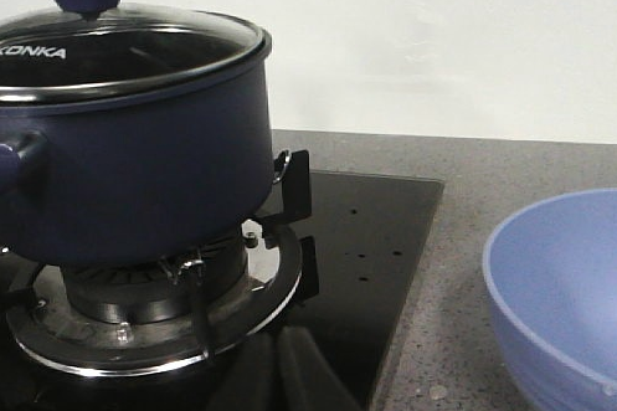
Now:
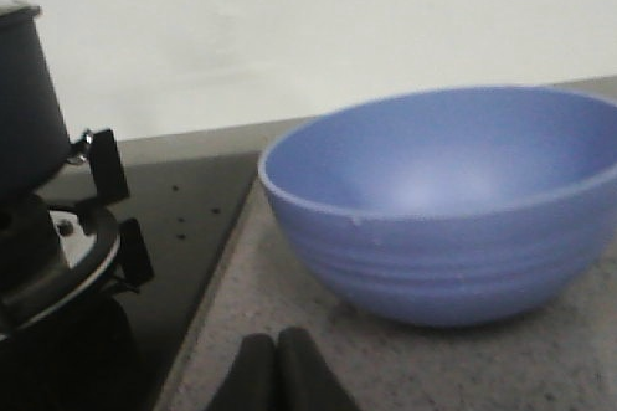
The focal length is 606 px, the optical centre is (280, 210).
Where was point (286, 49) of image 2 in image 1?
[485, 66]
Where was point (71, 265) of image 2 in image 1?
[257, 287]
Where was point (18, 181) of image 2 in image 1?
[233, 219]
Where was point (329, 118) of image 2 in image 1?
[554, 205]
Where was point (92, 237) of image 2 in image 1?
[274, 255]
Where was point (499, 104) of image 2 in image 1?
out of view
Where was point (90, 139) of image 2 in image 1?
[287, 159]
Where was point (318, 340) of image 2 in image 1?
out of view
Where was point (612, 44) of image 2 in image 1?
out of view
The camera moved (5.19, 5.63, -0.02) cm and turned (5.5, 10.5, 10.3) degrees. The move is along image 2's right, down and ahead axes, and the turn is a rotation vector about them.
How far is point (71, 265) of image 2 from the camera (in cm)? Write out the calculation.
In image 1: (257, 287)
Lens distortion: small
With the camera's turn undone = (257, 287) rotated by (-5.5, -10.5, -10.3) degrees = (163, 363)
Shift in y = 363 - 265 = 98 px
Pixels from centre = 363 - 210 = 153 px
Depth = (focal length * move down - pixels from centre * move ahead) / shift = (606 * 5.63 - 153 * (-0.02)) / 98 = (3411.78 - (-3.06)) / 98 = 3414.84 / 98 = 34.8 cm
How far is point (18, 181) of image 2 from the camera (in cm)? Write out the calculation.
In image 1: (233, 219)
Lens distortion: small
With the camera's turn undone = (233, 219) rotated by (-5.5, -10.5, -10.3) degrees = (126, 297)
Shift in y = 297 - 181 = 116 px
Pixels from centre = 297 - 210 = 87 px
Depth = (focal length * move down - pixels from centre * move ahead) / shift = (606 * 5.63 - 87 * (-0.02)) / 116 = (3411.78 - (-1.74)) / 116 = 3413.52 / 116 = 29.4 cm
